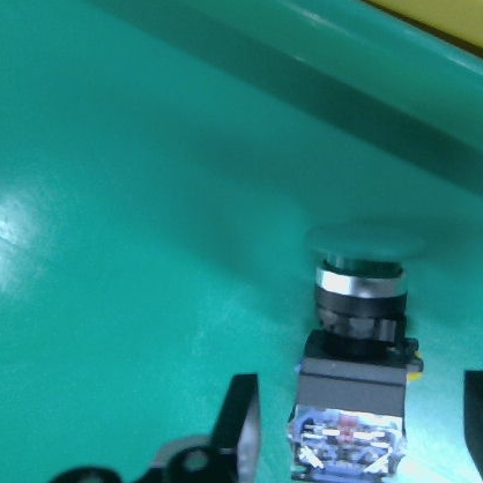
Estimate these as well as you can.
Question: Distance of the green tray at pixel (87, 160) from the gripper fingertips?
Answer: Around 0.13 meters

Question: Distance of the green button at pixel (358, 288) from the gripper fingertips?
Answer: Around 0.03 meters

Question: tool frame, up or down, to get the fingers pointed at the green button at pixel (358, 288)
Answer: Up

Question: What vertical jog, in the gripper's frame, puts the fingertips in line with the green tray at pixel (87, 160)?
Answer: Up 0.07 meters

